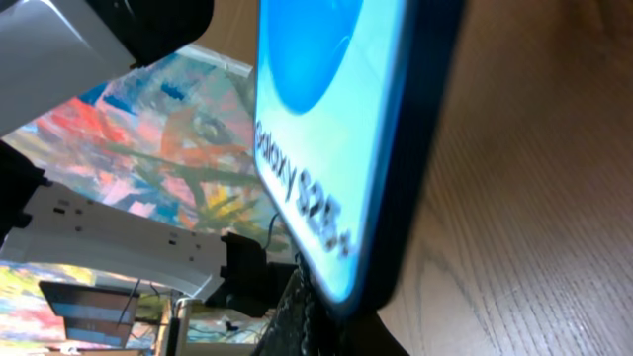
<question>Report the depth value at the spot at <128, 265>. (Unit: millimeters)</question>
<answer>I'd say 318 mm.</answer>
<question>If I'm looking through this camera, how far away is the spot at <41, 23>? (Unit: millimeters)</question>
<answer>It's about 167 mm away.</answer>
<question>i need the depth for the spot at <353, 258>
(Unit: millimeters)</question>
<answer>Looks like 47 mm.</answer>
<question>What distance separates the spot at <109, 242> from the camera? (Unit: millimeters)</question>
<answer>Estimated at 303 mm.</answer>
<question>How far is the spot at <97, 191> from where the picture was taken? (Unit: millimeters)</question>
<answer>It's roughly 1126 mm from the lens.</answer>
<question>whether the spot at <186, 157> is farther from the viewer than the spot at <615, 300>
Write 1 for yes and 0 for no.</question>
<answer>1</answer>
